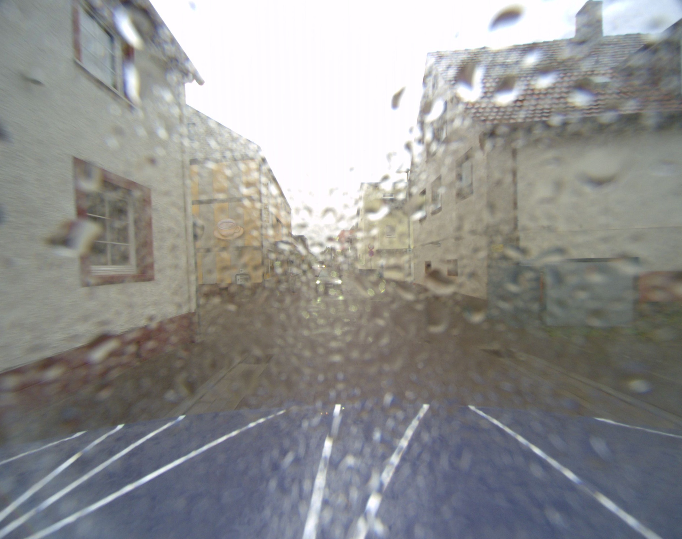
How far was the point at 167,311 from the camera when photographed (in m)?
4.96

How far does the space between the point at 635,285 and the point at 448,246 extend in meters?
4.68

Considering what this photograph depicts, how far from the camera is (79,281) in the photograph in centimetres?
327

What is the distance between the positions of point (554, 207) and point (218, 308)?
1407 centimetres

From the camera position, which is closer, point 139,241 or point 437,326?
point 139,241

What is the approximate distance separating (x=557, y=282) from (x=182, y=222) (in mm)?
8163

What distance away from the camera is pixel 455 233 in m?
8.91

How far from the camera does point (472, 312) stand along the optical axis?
7891 millimetres

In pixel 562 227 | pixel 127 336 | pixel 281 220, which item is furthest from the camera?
pixel 281 220

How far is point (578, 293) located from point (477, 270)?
2307 millimetres

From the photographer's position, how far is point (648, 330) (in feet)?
19.2

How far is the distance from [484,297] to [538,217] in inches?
96.9

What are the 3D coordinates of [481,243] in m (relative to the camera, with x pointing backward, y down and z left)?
(-7.22, -0.70, -3.86)

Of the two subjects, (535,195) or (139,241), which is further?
(535,195)

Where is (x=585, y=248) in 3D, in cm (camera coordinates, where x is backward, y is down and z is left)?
(-680, -55, -632)

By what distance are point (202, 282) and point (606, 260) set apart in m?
19.9

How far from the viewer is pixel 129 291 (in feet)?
13.2

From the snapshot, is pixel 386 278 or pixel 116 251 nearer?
pixel 116 251

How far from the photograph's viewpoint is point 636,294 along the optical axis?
6758 mm

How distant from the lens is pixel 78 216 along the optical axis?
10.9 feet

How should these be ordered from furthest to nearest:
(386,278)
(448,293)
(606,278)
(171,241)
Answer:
(386,278), (448,293), (606,278), (171,241)

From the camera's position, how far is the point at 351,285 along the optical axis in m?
22.0

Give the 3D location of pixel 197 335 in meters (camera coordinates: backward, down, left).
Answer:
(-5.97, 1.53, 3.32)
